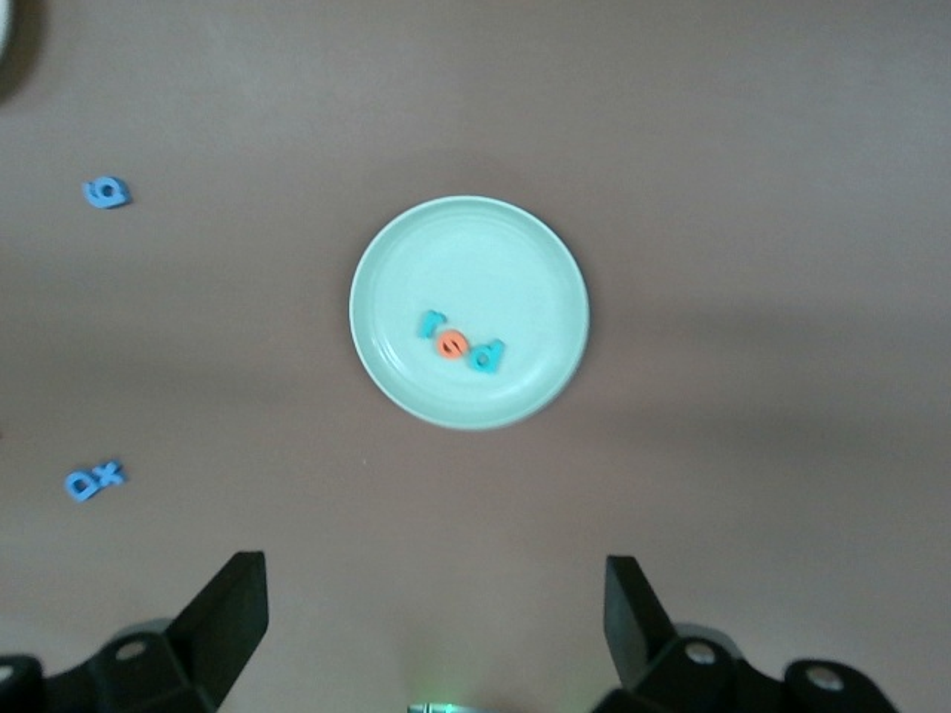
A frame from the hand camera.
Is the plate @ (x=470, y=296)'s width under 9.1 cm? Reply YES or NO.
NO

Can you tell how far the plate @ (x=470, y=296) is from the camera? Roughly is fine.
~49 cm

